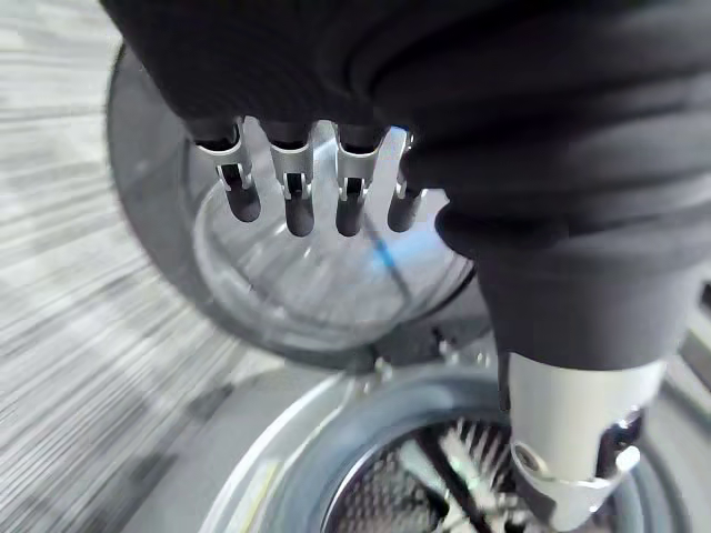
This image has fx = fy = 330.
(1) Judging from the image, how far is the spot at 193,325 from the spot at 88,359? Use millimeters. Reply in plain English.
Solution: In the real scene, the spot at 193,325 and the spot at 88,359 are separated by 170 mm, point to point.
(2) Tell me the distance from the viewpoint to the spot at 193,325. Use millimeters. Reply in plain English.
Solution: Relative to the camera, the spot at 193,325 sits at a depth of 633 mm.
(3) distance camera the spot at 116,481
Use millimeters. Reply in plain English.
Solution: The spot at 116,481 appears at a camera distance of 461 mm.
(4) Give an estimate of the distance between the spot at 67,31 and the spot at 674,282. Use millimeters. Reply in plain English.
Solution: The distance separating the spot at 67,31 and the spot at 674,282 is roughly 974 mm.
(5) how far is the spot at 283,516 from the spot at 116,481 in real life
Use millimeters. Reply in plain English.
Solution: The straight-line distance between the spot at 116,481 and the spot at 283,516 is 285 mm.
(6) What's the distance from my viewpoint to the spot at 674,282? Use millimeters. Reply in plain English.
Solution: From the lens, the spot at 674,282 is about 66 mm away.
